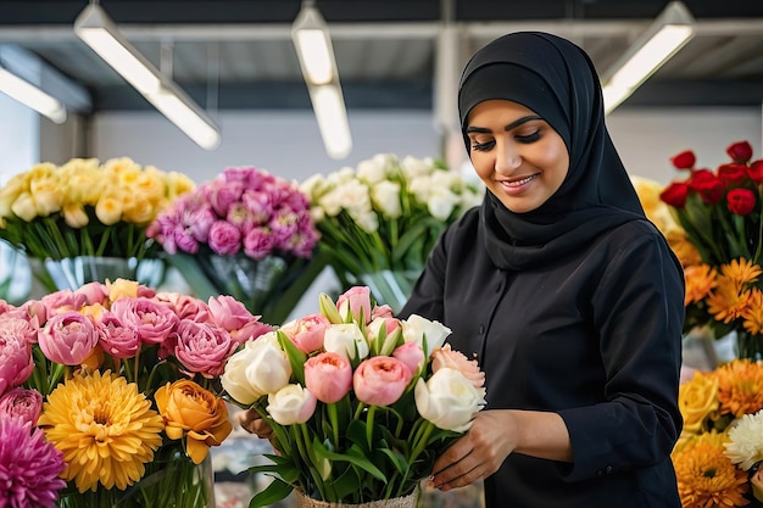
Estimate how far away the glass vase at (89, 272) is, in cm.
184.1
